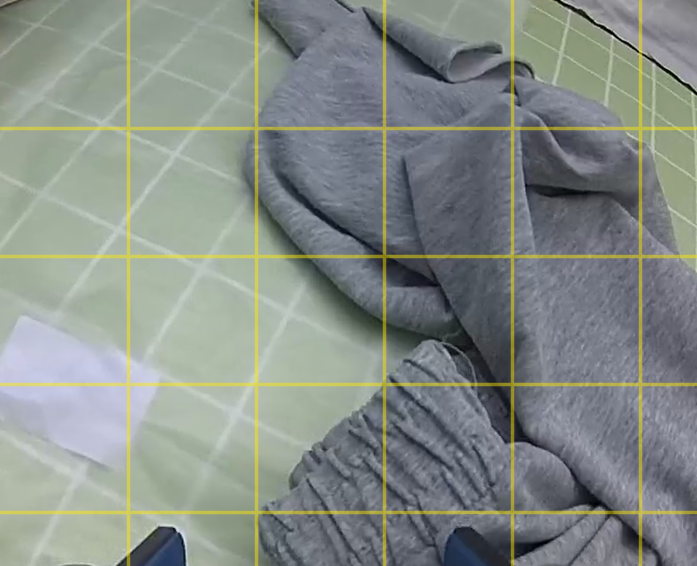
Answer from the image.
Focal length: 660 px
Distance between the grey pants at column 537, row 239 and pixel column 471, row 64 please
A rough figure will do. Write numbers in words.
Fourteen centimetres
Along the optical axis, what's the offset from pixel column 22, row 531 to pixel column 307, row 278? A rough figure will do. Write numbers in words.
Eight centimetres
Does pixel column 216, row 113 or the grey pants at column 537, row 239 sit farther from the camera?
Pixel column 216, row 113
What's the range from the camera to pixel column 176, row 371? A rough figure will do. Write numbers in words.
Twenty-three centimetres
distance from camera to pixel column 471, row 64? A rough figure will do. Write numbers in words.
Thirty-four centimetres
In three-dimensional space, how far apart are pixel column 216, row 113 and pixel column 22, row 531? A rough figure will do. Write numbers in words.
Twenty centimetres
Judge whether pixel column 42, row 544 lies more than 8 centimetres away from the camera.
Yes
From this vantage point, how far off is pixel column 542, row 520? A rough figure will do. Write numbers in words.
Nineteen centimetres
